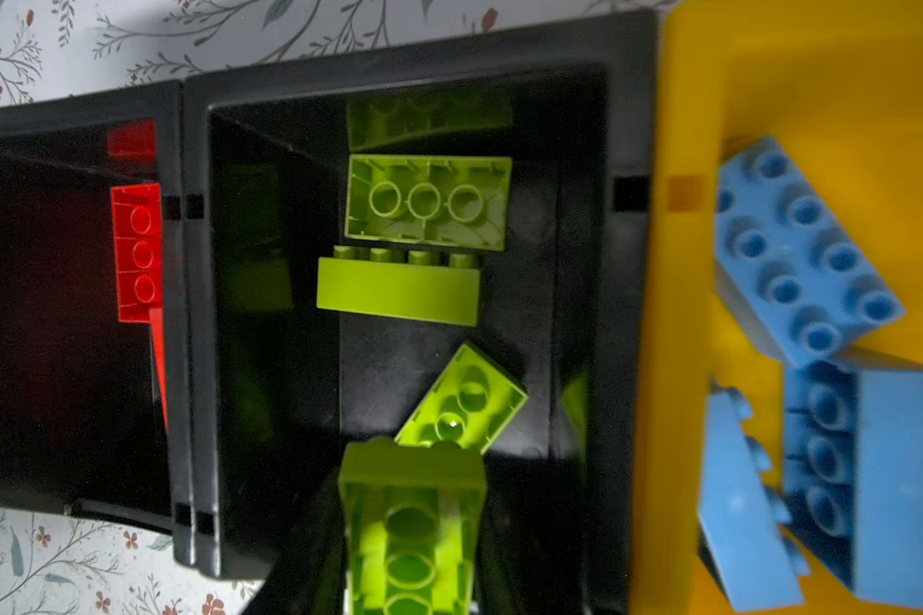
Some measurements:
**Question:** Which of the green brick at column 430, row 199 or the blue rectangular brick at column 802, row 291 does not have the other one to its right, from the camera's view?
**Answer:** The blue rectangular brick

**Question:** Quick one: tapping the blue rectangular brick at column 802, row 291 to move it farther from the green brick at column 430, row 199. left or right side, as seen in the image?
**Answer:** Left

